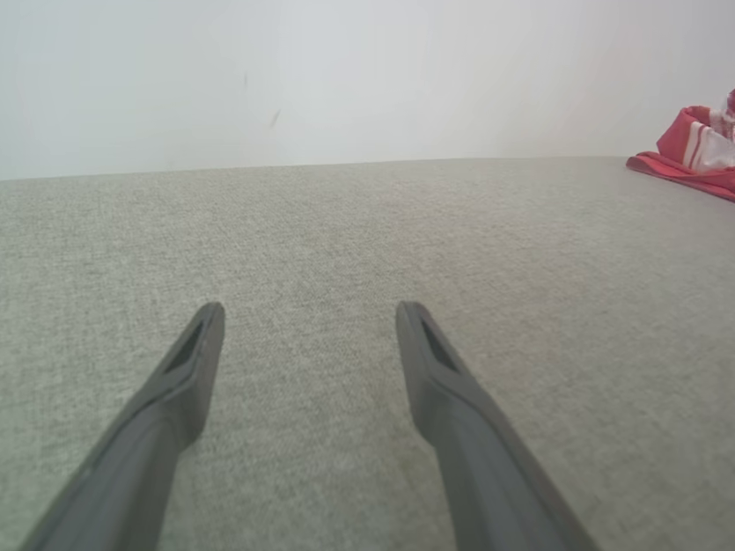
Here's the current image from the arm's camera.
**Question:** At what distance from the camera does pixel [576, 34] appear?
**Answer:** 24.7 in

**Question:** What's the distance between pixel [220, 415] and the pale wall at pixel [181, 55]?
**Answer:** 15.8 in

**Question:** What's the depth to the pale wall at pixel [181, 55]?
**Answer:** 15.2 in

**Question:** In terms of distance to the camera, which is greater: pixel [34, 99] or pixel [224, 545]?
**Answer:** pixel [34, 99]

**Question:** Now determine: pixel [260, 371] or pixel [525, 4], which is farther from the camera?
**Answer:** pixel [525, 4]

**Question:** how far away is pixel [181, 409] from the camera in this shot
**Answer:** 2.9 in

**Question:** Is pixel [220, 415] nearer than 2 in to the camera or not? Reply YES or NO.
**Answer:** NO

**Question:** What is the true 3D distance from pixel [525, 4] to pixel [576, 34]?
**Answer:** 4.4 in

